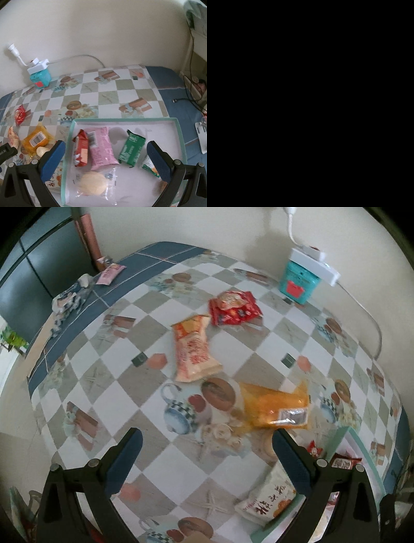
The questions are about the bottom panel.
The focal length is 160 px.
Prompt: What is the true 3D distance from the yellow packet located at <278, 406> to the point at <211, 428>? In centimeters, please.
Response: Straight line: 8.9cm.

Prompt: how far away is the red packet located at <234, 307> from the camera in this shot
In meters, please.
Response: Roughly 0.246m from the viewpoint.

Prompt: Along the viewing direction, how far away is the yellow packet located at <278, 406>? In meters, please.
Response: Its depth is about 0.166m.

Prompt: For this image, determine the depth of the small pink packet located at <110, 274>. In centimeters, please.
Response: Roughly 30.8cm.

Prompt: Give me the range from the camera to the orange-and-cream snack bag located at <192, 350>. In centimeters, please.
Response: Maybe 20.0cm.

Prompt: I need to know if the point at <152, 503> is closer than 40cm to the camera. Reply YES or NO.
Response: YES

